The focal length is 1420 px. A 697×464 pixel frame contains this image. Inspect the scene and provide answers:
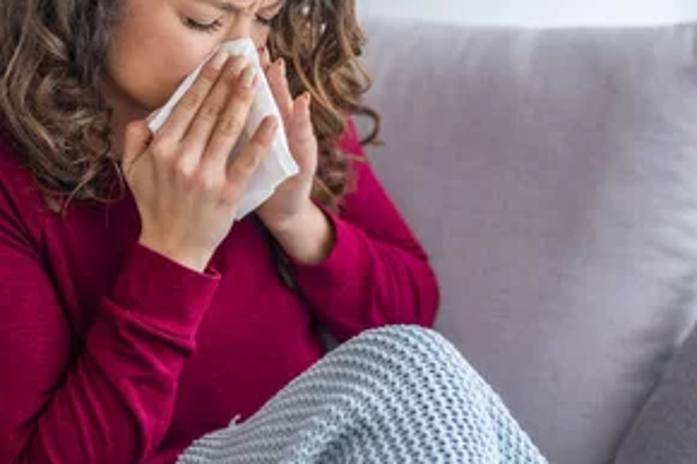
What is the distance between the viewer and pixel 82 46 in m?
1.18

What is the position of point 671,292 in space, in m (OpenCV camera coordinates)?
(0.33, 0.06, 1.44)

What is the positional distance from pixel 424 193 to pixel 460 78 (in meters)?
0.13

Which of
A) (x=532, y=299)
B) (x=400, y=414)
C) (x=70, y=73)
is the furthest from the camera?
(x=532, y=299)

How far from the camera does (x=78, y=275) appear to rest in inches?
49.0

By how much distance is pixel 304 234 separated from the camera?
4.32 ft

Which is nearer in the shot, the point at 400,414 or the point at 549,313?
the point at 400,414

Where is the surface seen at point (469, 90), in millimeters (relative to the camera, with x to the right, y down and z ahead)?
(127, -149, 1482)

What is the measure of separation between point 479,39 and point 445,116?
0.34ft

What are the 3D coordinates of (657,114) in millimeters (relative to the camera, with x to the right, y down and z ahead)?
(309, -118, 1411)

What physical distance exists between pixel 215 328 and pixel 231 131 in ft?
0.74

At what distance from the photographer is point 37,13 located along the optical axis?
3.85 ft

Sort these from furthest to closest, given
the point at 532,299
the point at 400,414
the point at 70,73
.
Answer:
the point at 532,299
the point at 70,73
the point at 400,414

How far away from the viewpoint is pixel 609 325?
1.42 m

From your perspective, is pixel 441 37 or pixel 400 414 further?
pixel 441 37

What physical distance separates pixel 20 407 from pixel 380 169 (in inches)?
20.0

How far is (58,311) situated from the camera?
3.94 feet

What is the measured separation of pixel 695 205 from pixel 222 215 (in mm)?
531

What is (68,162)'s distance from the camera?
1.19m

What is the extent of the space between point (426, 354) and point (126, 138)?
33 centimetres

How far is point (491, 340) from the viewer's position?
142 cm

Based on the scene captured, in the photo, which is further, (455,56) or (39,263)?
(455,56)

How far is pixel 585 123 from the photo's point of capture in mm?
1422
